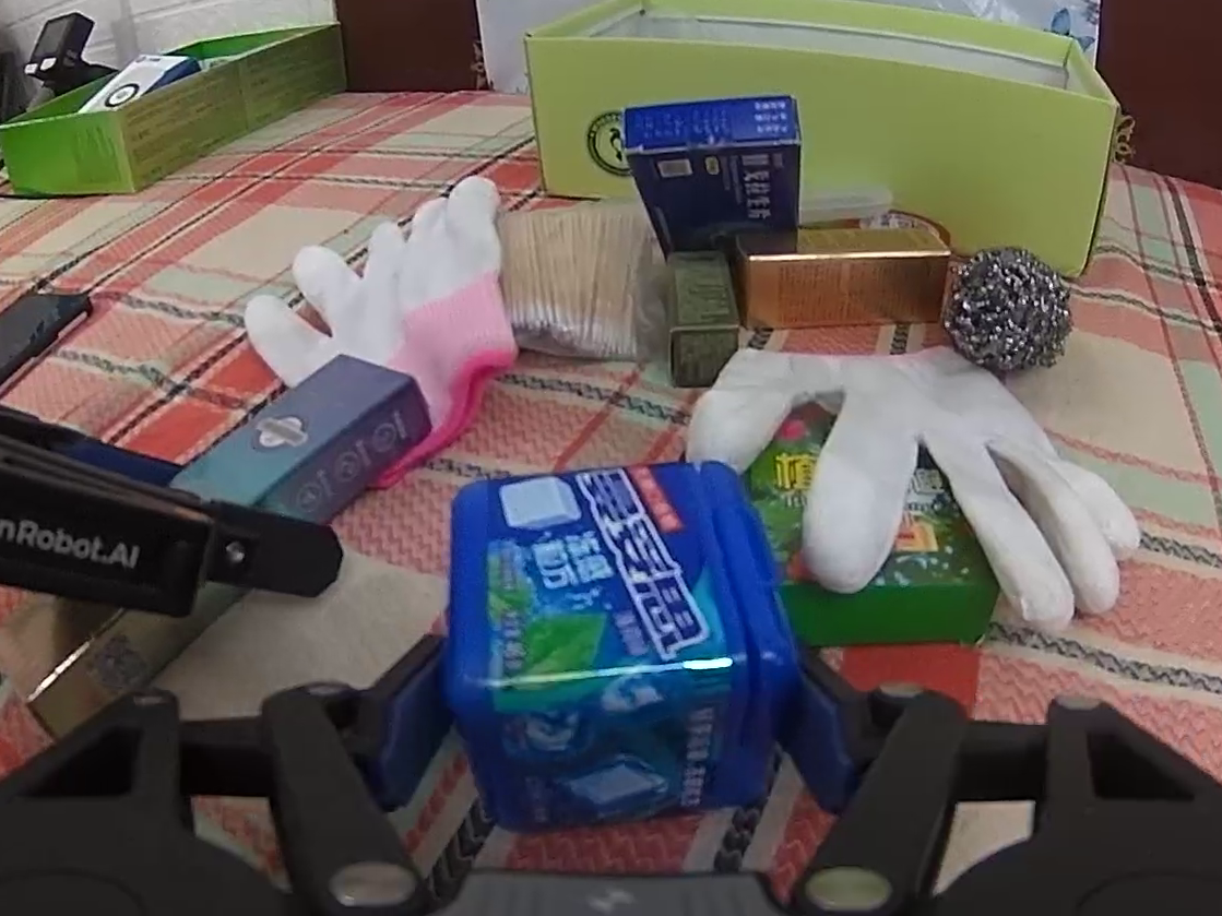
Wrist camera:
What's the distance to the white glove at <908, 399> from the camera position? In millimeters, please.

212 millimeters

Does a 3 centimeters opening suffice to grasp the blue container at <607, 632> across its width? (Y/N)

N

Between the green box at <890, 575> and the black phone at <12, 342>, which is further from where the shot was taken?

the black phone

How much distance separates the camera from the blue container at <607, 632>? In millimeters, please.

114 millimeters

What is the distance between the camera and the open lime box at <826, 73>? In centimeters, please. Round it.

31 centimeters

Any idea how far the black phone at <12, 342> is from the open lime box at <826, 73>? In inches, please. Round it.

16 inches

